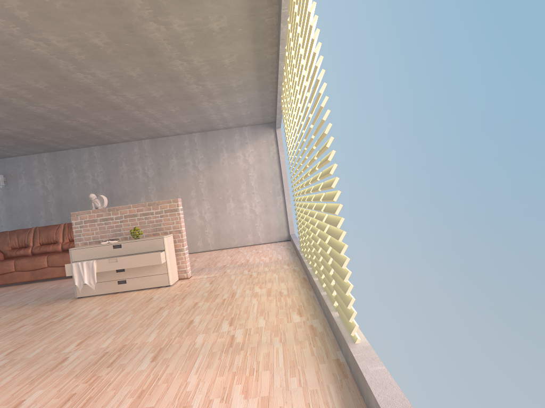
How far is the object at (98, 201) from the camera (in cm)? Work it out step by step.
Opposite edges: (89, 198), (107, 198)
Real span ≈ 23.0 cm
Span in pixels = 107 − 89 = 18 px
Focal length ≈ 470 px
Depth = focal length × real span / span in pixels = 470 × 23.0 / 18 = 600.6 cm
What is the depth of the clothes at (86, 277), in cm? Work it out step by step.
Opposite edges: (79, 261), (79, 291)
Real span ≈ 34.7 cm
Span in pixels = 291 − 261 = 30 px
Depth = focal length × real span / span in pixels = 470 × 34.7 / 30 = 543.6 cm
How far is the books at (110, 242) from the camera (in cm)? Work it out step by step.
Opposite edges: (100, 242), (119, 240)
Real span ≈ 22.9 cm
Span in pixels = √((119 − 100)² + (242 − 240)²) = 19 px
Depth = focal length × real span / span in pixels = 470 × 22.9 / 19 = 566.5 cm
